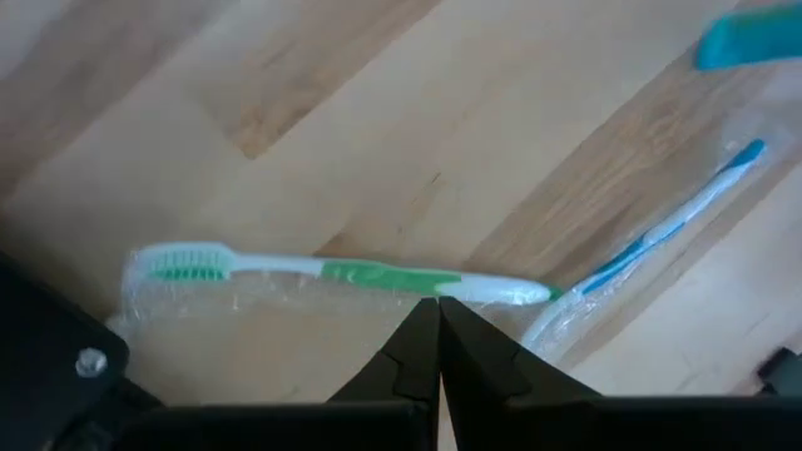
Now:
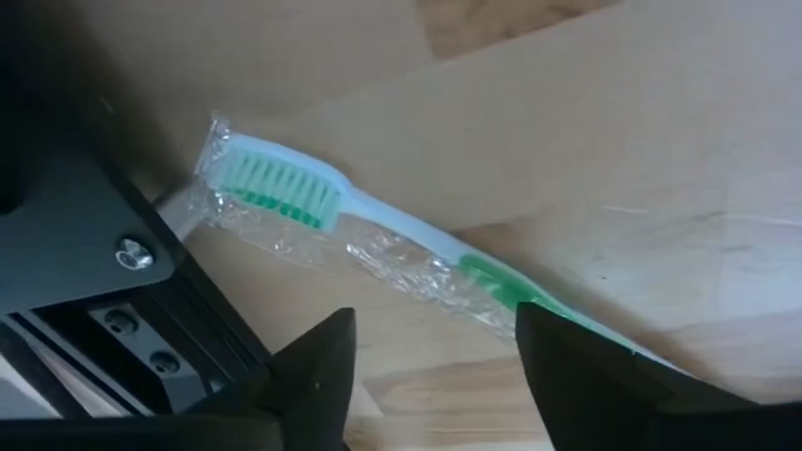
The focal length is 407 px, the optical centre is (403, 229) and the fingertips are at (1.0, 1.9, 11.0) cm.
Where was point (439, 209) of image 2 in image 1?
[295, 242]
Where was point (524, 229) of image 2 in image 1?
[352, 233]
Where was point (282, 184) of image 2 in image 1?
[187, 265]
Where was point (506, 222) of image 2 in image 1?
[339, 233]
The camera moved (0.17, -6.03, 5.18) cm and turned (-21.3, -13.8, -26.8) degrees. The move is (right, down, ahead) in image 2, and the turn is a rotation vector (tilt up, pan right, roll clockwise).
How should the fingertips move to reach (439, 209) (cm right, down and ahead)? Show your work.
Match in image 1: (295, 242)
Lens distortion: small
With the camera's turn undone = (295, 242) rotated by (21.3, 13.8, 26.8) degrees = (431, 62)
Disparity in y = 62 − 209 = -147 px
Pixels from centre = 62 − 229 = -167 px
Depth = (focal length × move down − pixels from centre × move ahead) ÷ disparity = (407 × (-6.03) − (-167) × 5.18) ÷ (-147) = (-2454.21 − (-865.06)) ÷ (-147) = -1589.15 ÷ (-147) = 10.8 cm
Right of the camera = (x − centre x) × depth ÷ focal length = (439 − 403) × 10.8 ÷ 407 = 1.0 cm
Down from the camera = (y − centre y) × depth ÷ focal length = (209 − 229) × 10.8 ÷ 407 = -0.5 cm
From the fingertips = (right, down, depth) − fingertips = (1.0, -0.5, 10.8) − (1.0, 1.9, 11.0) = (0.0, -2.4, -0.2) cm
Would closing now pinch that exact spot? no
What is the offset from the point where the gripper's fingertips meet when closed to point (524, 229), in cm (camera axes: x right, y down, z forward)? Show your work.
Match in image 1: (352, 233)
Lens distortion: small
With the camera's turn undone = (352, 233) rotated by (21.3, 13.8, 26.8) degrees = (489, 78)
Disparity in y = 78 − 229 = -151 px
Pixels from centre = 78 − 229 = -151 px
Depth = (focal length × move down − pixels from centre × move ahead) ÷ disparity = (407 × (-6.03) − (-151) × 5.18) ÷ (-151) = (-2454.21 − (-782.18)) ÷ (-151) = -1672.03 ÷ (-151) = 11.1 cm
Right of the camera = (x − centre x) × depth ÷ focal length = (524 − 403) × 11.1 ÷ 407 = 3.3 cm
Down from the camera = (y − centre y) × depth ÷ focal length = (229 − 229) × 11.1 ÷ 407 = 0.0 cm
From the fingertips = (right, down, depth) − fingertips = (3.3, 0.0, 11.1) − (1.0, 1.9, 11.0) = (2.3, -1.9, 0.1) cm
Would closing now pinch that exact spot? maybe
